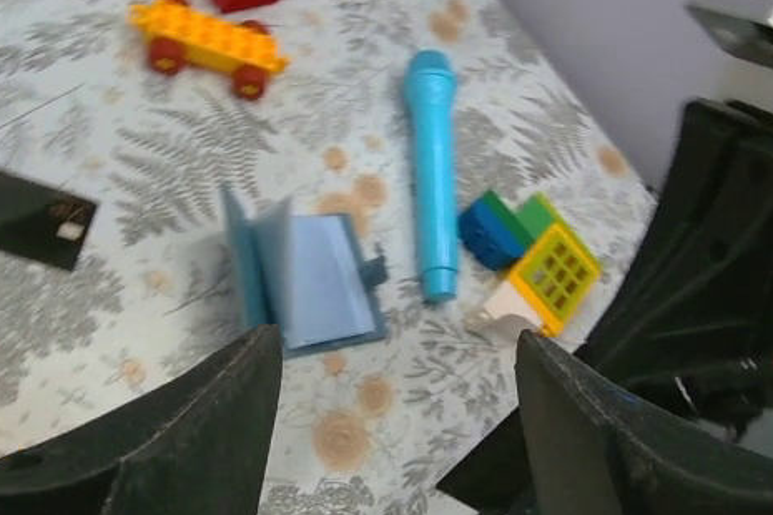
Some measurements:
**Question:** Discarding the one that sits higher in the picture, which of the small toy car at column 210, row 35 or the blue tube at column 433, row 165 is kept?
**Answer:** the blue tube

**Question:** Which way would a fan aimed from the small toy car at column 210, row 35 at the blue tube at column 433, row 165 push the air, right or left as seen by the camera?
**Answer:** right

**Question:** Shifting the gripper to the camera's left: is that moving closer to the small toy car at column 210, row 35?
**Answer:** yes

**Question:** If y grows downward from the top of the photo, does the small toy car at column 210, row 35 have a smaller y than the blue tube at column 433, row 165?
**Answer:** yes

